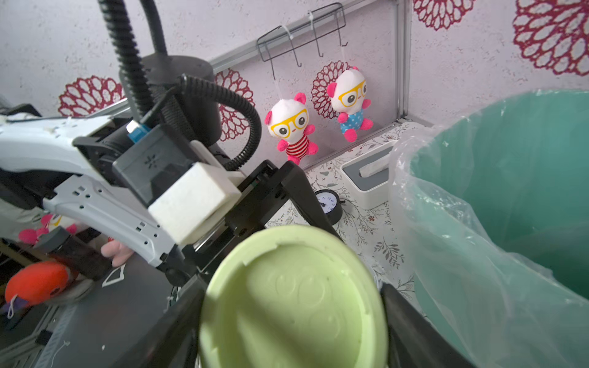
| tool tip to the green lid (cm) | 1.4 |
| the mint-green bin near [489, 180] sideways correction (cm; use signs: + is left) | -26.4 |
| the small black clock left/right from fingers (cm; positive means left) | -9.0 |
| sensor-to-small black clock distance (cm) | 53.2 |
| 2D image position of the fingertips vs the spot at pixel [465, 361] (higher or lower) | higher |
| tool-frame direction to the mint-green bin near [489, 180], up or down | down |
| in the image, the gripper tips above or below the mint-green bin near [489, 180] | below |
